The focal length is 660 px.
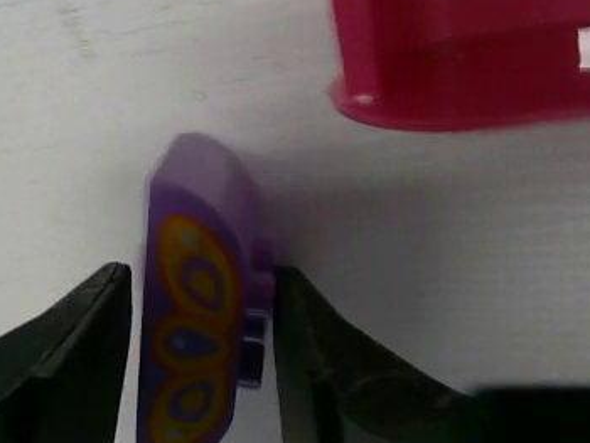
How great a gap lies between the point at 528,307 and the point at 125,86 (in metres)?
0.10

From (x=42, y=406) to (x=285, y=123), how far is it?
3.09 inches

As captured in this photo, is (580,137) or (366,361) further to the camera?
(580,137)

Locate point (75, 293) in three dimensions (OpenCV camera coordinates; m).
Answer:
(-0.041, 0.013, 0.119)

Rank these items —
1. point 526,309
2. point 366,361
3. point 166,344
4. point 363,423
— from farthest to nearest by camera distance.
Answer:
point 526,309 > point 166,344 > point 366,361 > point 363,423

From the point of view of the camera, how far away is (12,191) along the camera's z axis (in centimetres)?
16.0

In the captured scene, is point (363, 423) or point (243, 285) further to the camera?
point (243, 285)

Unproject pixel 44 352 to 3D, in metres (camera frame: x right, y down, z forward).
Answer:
(-0.035, 0.018, 0.090)

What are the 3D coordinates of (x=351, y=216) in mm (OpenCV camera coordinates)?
(12, -1, 143)

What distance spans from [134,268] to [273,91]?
0.06m

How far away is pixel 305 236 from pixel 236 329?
30 millimetres

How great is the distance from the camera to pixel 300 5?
129 millimetres

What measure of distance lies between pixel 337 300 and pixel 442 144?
0.04m

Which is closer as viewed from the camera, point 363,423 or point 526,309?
point 363,423

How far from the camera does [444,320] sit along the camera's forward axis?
0.15 m

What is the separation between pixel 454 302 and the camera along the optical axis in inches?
5.70

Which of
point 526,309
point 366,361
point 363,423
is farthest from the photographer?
point 526,309

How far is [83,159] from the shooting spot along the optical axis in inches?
6.00

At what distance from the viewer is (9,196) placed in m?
0.16

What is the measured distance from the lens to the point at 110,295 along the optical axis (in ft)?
0.41

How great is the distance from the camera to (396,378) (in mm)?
85

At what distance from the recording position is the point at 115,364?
0.424ft

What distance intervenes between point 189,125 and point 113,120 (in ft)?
0.06
